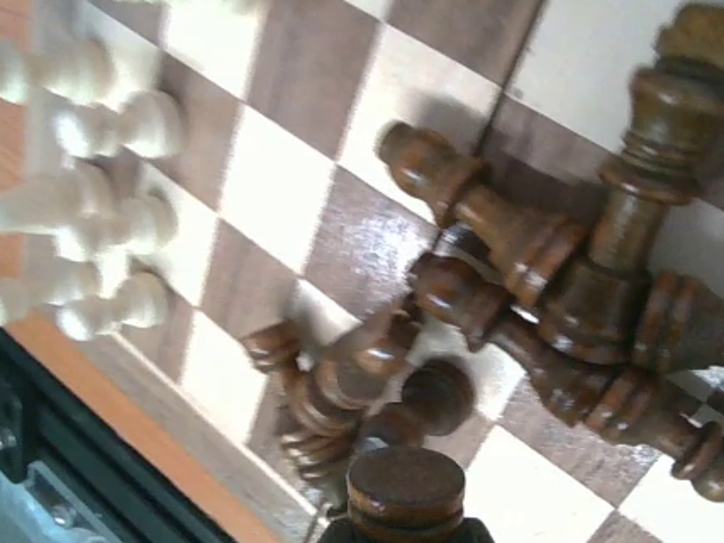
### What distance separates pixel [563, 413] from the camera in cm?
~11cm

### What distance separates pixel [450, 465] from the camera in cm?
~9cm

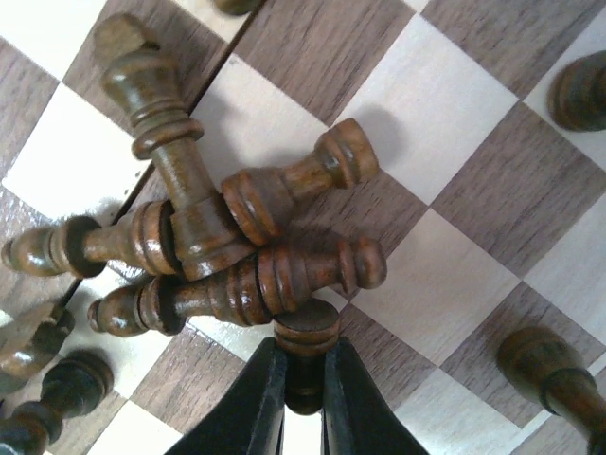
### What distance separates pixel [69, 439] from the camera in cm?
~11cm

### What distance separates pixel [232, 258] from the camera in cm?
~8cm

